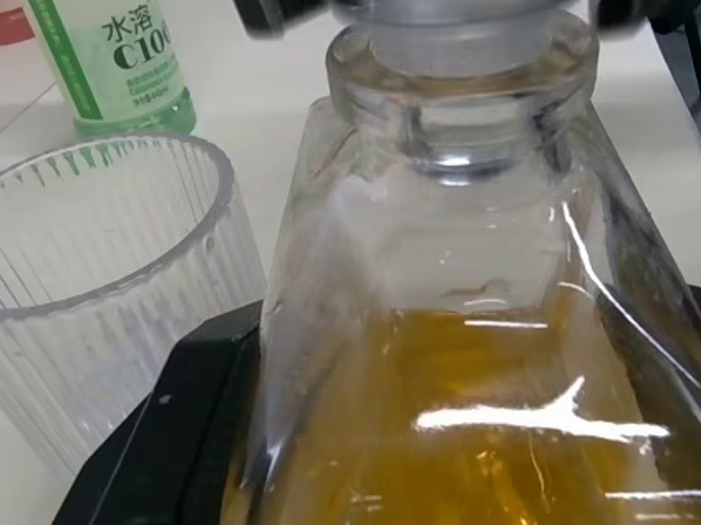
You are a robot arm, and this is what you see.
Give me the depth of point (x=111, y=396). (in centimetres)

Roughly 13.9 centimetres.

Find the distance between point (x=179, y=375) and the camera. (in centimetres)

Approximately 7.2 centimetres.

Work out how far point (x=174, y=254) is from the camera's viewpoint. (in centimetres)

I'd say 12.9 centimetres.

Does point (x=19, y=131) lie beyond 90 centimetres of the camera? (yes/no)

No.

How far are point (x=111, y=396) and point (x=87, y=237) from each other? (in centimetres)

Close to 5.9 centimetres.

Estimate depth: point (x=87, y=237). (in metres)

That's 0.181 metres.

